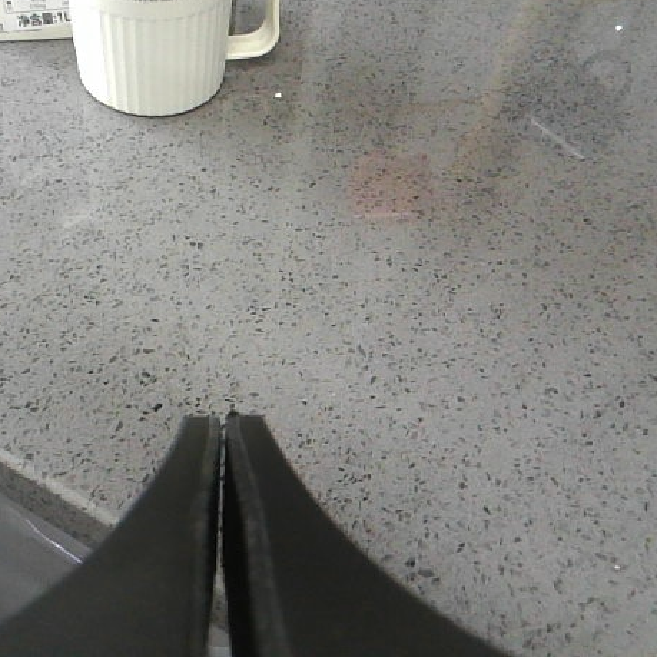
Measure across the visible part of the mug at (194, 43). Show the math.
Actual size ≈ 9.8 cm
Edges: (75, 43), (276, 43)
Apparent size = 276 − 75 = 201 px
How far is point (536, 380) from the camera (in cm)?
25.3
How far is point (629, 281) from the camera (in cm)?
28.6
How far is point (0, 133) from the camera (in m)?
0.316
